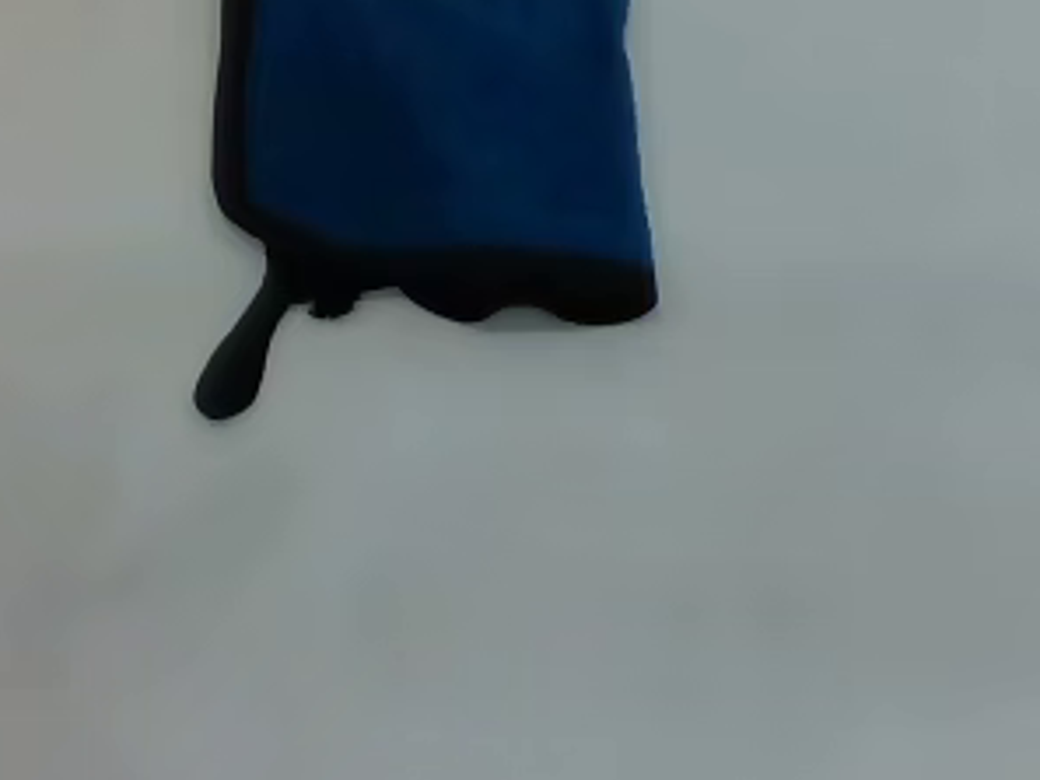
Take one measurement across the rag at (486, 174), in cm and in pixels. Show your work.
Physical span ≈ 11.1 cm
Edges: (216, 178), (640, 173)
Span in pixels = √((640 − 216)² + (178 − 173)²) = 424 px
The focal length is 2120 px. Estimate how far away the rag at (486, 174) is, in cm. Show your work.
Distance = focal length × physical span / span in pixels = 2120 × 11.1 / 424 = 55.5 cm
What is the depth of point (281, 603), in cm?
50.4
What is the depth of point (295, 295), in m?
0.544
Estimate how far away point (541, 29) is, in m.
0.581
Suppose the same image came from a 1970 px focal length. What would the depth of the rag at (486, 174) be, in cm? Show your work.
Distance = focal length × physical span / span in pixels = 1970 × 11.1 / 424 = 51.6 cm
